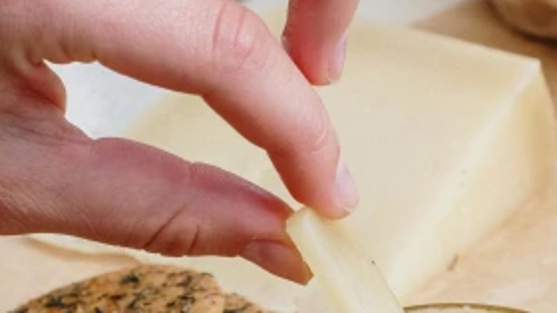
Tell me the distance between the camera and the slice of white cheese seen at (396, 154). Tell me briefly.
Close to 68.0 centimeters.
